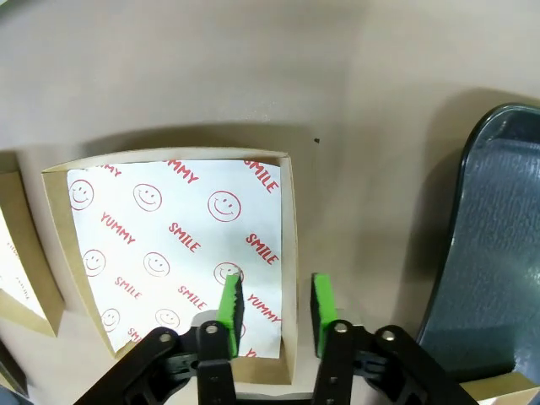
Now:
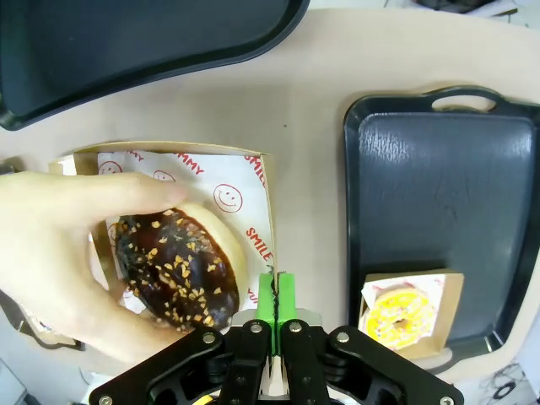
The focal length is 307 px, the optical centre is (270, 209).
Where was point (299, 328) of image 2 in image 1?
on the gripper
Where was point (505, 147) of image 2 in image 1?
out of view
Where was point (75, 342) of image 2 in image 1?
[19, 383]
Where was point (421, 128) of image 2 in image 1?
out of view
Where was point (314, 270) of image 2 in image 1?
hidden
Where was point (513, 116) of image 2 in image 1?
out of view
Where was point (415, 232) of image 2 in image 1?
[499, 334]
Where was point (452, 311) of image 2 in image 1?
out of view
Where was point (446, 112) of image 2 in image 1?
out of view
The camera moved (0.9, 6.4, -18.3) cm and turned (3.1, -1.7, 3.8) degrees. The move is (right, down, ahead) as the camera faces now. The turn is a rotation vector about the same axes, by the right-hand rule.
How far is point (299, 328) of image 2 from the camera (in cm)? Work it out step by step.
In image 1: it moves with the camera, so can't triangulate
Depth ~ 10.4 cm
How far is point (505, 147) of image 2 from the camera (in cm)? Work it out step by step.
In image 1: out of view, so can't triangulate
Depth ~ 29.3 cm
